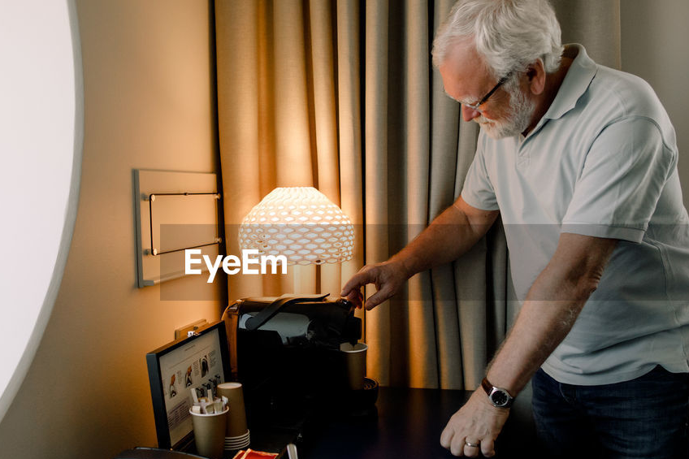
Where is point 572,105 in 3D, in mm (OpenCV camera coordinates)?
(511, -278, 1471)

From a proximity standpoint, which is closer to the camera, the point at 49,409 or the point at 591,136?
the point at 49,409

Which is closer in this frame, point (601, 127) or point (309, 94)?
point (601, 127)

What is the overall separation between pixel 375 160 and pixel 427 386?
26.7 inches

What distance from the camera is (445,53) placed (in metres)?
1.52

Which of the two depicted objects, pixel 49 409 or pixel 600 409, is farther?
pixel 600 409

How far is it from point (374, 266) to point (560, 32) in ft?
2.45

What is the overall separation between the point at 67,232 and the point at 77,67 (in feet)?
1.03

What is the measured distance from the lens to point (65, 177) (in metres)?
1.19

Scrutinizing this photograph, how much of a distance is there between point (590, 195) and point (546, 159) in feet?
0.65

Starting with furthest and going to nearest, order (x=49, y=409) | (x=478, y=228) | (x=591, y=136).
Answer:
1. (x=478, y=228)
2. (x=591, y=136)
3. (x=49, y=409)

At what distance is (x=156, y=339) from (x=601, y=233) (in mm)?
1078

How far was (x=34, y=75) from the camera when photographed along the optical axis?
1.21 meters

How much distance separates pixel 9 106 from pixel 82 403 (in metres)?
0.61

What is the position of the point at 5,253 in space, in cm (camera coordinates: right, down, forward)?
(-64, 5, 117)

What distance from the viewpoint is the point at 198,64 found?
6.17 ft

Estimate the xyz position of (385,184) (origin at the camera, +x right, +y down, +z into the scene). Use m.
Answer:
(0.12, -0.13, 1.87)

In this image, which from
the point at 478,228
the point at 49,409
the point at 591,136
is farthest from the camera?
the point at 478,228

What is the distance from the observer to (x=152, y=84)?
62.3 inches

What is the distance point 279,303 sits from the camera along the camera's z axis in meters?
1.59

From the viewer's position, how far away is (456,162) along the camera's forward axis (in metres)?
1.87

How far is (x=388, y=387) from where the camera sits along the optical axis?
1872 millimetres

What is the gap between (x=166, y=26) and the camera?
1.68 m
